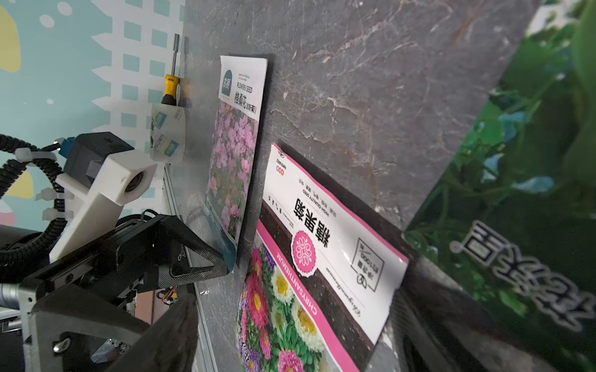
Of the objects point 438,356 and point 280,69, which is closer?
point 438,356

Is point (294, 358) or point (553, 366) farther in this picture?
point (294, 358)

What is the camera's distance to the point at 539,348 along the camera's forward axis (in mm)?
67

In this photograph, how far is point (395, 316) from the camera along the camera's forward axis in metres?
0.10

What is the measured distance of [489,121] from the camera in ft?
0.24

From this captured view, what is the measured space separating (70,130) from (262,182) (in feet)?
1.92

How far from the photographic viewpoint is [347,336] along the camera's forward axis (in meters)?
0.12

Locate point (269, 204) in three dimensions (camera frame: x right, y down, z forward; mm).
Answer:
(-21, 12, 185)

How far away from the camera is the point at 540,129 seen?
0.07 meters

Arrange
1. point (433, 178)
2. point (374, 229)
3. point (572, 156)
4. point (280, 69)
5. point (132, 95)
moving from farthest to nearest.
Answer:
point (132, 95)
point (280, 69)
point (374, 229)
point (433, 178)
point (572, 156)

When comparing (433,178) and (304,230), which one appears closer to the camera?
(433,178)

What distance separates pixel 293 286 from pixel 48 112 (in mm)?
645

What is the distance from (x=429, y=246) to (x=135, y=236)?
9.06 inches

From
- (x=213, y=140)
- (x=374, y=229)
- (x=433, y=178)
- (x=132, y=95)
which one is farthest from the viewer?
(x=132, y=95)

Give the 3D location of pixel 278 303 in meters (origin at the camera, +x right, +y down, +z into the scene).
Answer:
(-0.013, 0.072, 0.174)

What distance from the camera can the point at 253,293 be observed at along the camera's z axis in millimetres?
208

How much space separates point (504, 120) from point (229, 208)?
0.22 metres

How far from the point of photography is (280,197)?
0.564 ft

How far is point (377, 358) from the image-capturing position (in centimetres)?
10.9

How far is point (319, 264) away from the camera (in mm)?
139

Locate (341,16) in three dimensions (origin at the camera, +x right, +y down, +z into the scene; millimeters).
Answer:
(22, -80, 124)

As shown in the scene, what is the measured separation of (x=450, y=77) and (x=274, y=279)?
150 millimetres

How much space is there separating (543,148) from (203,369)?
397 millimetres
